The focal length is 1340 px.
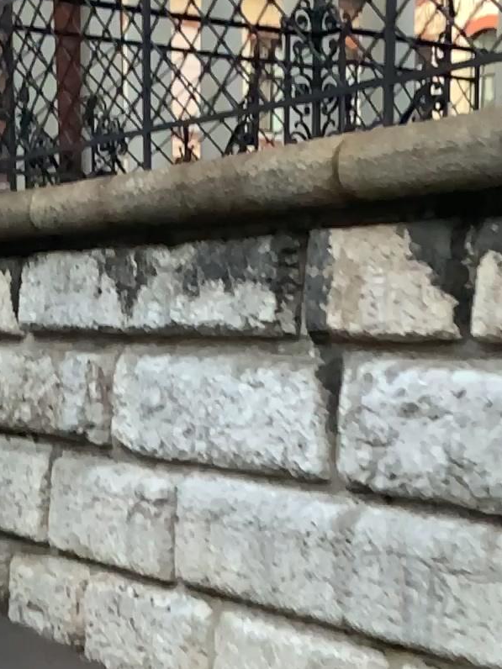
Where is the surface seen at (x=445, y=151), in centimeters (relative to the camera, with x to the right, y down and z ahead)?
(50, -47, 354)

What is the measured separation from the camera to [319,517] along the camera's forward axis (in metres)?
4.07

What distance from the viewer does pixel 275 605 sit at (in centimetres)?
421

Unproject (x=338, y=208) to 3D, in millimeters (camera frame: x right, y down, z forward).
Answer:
(263, -376, 4115)

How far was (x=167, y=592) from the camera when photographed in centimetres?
472

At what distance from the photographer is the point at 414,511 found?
3.73 meters

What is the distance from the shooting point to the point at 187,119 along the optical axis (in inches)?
189

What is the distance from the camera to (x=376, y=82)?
406 centimetres

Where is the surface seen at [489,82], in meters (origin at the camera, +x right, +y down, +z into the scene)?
(0.63, -0.66, 3.64)

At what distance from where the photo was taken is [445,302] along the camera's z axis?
374 centimetres

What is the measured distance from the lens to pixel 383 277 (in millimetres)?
3959

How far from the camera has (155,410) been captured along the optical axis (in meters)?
4.85
